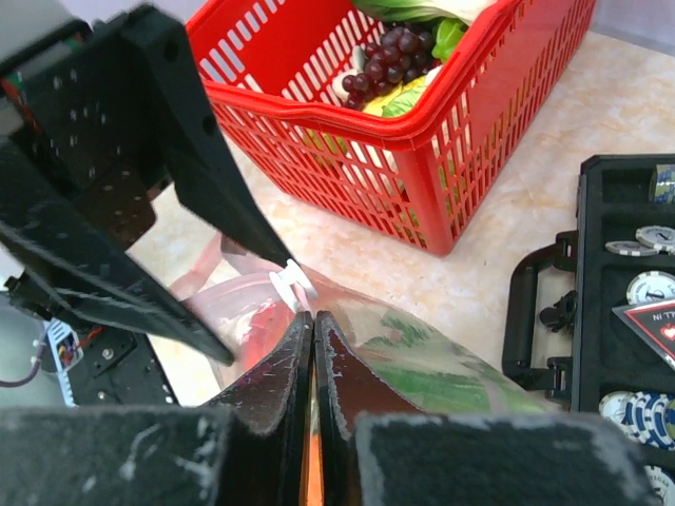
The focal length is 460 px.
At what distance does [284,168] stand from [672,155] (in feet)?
1.248

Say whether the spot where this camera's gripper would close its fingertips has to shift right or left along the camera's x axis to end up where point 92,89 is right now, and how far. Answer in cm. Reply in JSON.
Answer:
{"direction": "left", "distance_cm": 7.8}

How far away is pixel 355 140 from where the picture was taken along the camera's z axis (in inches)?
12.68

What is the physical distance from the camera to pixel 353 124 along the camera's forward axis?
307 mm

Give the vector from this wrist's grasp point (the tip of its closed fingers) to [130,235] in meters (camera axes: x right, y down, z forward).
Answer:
(-0.092, -0.030, 0.066)

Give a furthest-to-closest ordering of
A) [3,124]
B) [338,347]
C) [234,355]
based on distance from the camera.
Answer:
[234,355] → [3,124] → [338,347]

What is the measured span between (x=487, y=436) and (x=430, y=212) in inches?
15.20

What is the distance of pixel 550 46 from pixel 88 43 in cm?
47.4

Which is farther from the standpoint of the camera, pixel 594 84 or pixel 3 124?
pixel 594 84

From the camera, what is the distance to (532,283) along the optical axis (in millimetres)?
437

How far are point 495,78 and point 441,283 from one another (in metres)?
0.209

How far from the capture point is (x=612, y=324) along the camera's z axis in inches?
14.85

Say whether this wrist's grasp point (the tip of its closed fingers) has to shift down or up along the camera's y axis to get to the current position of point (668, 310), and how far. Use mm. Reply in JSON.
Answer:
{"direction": "down", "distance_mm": 23}

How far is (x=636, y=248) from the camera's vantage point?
38.9 centimetres

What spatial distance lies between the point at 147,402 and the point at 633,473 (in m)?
0.585

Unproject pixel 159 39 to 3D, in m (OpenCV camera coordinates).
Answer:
(-0.062, -0.074, 0.156)

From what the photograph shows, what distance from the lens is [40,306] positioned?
1.754 ft

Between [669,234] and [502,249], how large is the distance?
14.4 centimetres

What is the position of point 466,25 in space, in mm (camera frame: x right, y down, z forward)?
(141, -248, 500)

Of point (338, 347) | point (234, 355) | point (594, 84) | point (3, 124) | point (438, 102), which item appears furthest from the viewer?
point (594, 84)

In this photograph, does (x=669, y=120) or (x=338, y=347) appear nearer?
(x=338, y=347)

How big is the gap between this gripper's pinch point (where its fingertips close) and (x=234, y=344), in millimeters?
56

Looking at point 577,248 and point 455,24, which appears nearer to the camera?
point 577,248

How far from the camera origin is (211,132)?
7.36 inches

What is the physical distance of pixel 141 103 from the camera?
0.178 metres

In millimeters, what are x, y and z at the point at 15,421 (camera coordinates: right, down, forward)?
(-23, 12, 32)

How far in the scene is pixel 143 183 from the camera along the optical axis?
210 mm
